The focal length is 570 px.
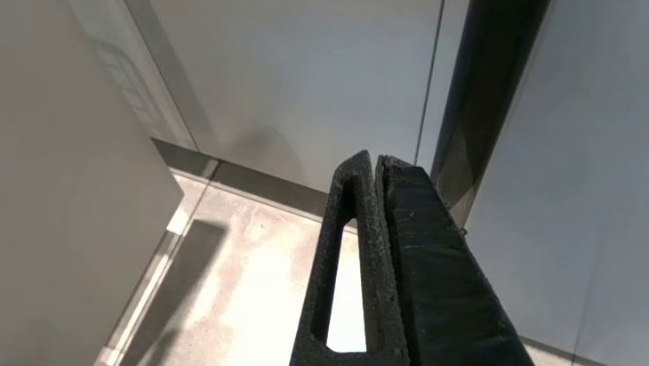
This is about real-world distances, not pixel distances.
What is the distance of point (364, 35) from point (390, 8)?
0.044 meters

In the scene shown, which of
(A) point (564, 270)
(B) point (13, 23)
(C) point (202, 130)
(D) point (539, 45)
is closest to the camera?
(D) point (539, 45)

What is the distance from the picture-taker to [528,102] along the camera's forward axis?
38.3 centimetres

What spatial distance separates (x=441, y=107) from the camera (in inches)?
22.07

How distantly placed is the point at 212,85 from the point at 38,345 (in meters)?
0.341

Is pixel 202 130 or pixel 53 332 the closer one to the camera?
pixel 53 332

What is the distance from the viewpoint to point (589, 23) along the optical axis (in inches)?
12.24

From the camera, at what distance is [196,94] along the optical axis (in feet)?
2.271

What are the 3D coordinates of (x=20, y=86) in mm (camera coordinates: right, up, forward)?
(-250, 79, 473)

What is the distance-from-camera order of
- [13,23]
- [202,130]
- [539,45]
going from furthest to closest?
1. [202,130]
2. [13,23]
3. [539,45]

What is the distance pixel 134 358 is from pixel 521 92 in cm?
66.5

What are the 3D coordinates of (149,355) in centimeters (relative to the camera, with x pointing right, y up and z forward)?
(-24.9, -24.6, 80.9)

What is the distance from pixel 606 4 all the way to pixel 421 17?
0.178m

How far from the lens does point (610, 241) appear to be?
1.592 feet

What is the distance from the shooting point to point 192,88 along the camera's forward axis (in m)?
0.682

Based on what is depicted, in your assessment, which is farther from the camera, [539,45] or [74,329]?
[74,329]

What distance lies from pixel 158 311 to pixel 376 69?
0.514 m

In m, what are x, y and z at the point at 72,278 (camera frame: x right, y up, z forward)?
(-0.279, -0.106, 0.631)

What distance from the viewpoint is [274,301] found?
83.4cm

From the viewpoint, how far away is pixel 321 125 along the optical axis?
655 mm

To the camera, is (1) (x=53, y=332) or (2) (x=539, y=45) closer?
(2) (x=539, y=45)

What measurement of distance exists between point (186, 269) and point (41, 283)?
294mm

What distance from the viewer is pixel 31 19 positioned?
0.464 metres
